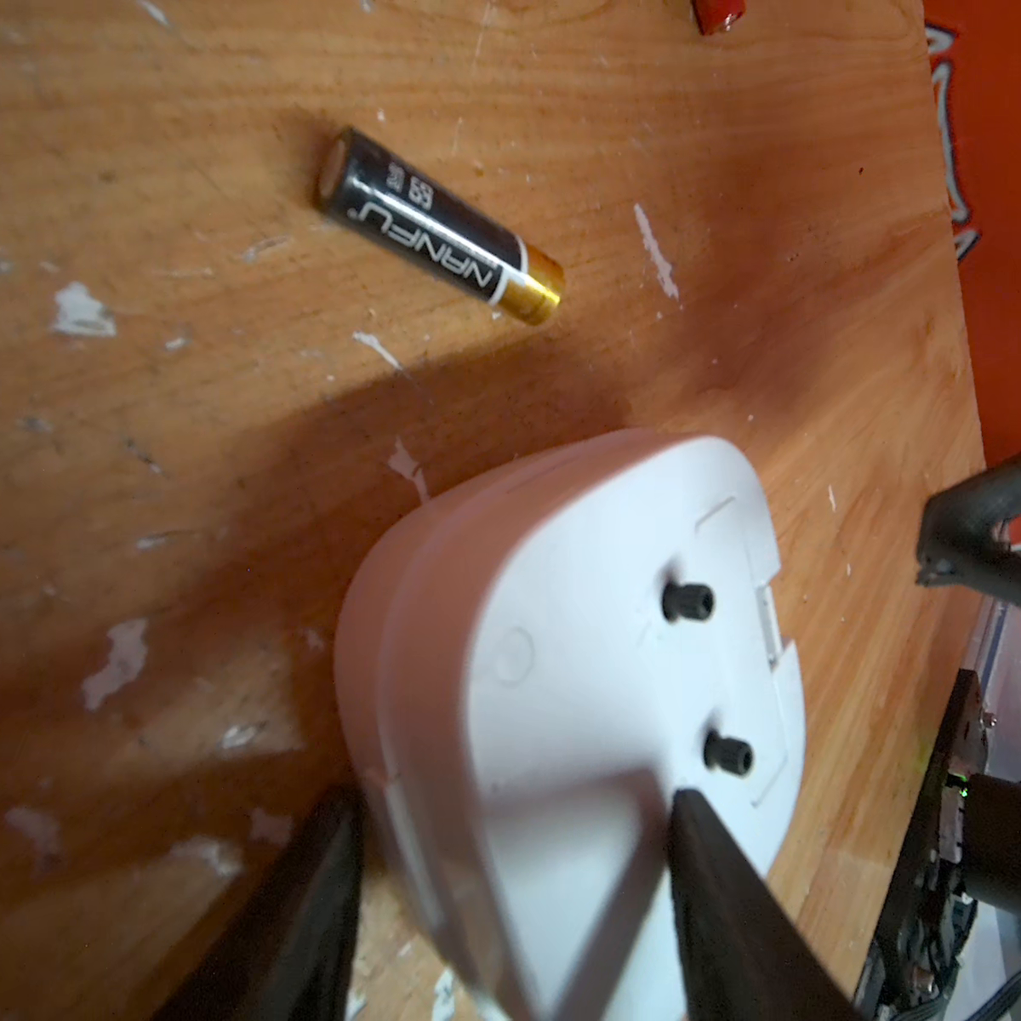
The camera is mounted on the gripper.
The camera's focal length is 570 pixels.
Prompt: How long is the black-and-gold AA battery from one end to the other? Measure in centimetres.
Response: 4.9

